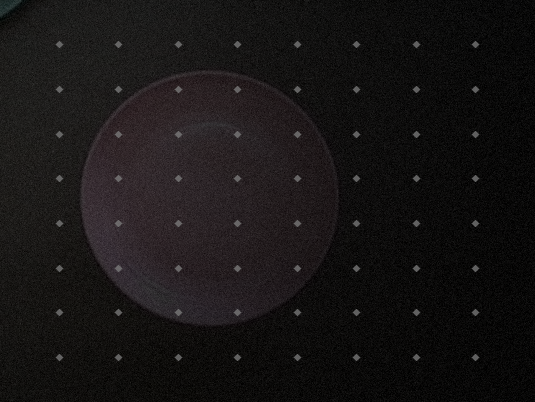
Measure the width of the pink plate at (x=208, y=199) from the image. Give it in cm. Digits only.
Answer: 19.9
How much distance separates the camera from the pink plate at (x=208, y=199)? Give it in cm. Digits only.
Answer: 59.2
